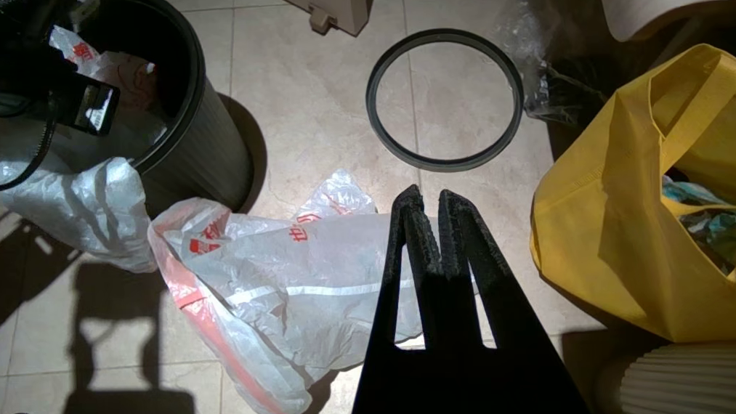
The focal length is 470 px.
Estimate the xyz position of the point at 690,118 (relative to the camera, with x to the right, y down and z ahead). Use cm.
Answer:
(30.5, -8.4, 41.9)

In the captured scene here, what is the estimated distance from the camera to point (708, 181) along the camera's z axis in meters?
0.478

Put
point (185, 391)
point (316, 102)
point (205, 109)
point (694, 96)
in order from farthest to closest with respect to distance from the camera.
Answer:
point (316, 102) > point (185, 391) > point (205, 109) > point (694, 96)

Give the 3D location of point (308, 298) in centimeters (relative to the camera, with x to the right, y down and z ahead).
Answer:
(-6.6, 10.1, 51.8)

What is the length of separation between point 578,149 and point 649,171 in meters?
0.142

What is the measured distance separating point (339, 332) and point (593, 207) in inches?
13.37

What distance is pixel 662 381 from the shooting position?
1.516 feet

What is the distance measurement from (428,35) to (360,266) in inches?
17.94

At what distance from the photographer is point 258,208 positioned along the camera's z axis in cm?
73.4

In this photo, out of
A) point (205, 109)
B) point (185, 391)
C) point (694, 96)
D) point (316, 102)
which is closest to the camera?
point (694, 96)

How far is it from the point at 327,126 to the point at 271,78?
0.132 metres

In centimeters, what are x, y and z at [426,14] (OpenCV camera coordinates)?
(10.3, -33.9, 82.0)

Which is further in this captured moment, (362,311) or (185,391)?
(185,391)

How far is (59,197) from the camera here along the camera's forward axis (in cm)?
45.0

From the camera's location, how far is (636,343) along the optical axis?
0.655m

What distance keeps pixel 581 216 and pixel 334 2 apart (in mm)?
507

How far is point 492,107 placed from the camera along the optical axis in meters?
0.763

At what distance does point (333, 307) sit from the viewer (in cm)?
52.6

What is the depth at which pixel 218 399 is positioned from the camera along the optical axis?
2.101ft

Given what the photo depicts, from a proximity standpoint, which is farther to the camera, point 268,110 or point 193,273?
point 268,110

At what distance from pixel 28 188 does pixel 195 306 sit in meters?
0.188

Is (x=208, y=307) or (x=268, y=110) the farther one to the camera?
(x=268, y=110)

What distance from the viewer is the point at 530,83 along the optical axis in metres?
0.738
